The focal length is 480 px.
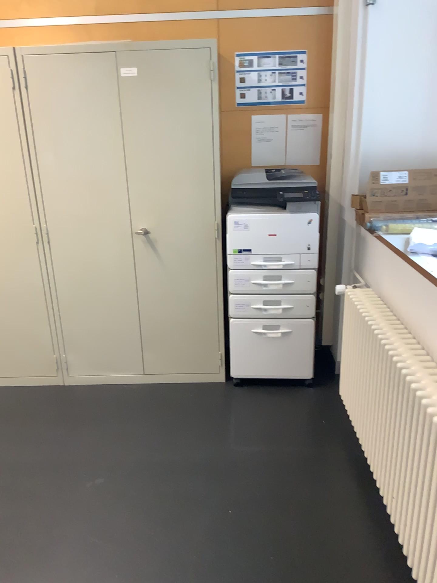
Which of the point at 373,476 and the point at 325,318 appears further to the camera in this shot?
the point at 325,318

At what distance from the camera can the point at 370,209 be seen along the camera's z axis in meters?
2.56

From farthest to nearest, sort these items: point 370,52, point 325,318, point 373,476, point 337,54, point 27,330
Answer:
1. point 325,318
2. point 27,330
3. point 337,54
4. point 370,52
5. point 373,476

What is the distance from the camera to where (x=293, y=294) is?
2699mm

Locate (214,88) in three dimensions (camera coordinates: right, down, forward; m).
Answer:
(-0.02, -1.05, 2.59)

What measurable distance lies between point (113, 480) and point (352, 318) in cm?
130

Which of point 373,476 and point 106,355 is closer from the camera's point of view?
point 373,476

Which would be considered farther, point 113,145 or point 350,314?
point 113,145

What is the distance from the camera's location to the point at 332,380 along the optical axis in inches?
117

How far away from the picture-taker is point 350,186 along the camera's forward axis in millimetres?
2744

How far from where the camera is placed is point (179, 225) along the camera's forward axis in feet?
8.79

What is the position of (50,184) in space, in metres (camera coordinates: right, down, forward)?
(-0.90, -0.54, 2.62)

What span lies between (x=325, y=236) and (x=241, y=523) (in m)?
1.72

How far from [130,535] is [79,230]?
5.17 ft

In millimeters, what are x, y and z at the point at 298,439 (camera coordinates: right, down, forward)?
(400, 766, 2404)

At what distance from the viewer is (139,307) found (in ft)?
9.32

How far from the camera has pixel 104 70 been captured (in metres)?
2.43

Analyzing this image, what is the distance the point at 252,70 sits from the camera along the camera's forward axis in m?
2.88

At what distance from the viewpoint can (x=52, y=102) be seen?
248cm

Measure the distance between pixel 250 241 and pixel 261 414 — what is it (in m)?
0.94

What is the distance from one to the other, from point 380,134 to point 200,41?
107 centimetres

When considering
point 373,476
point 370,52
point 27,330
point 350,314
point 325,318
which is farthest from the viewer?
point 325,318

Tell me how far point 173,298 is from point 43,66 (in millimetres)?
1384
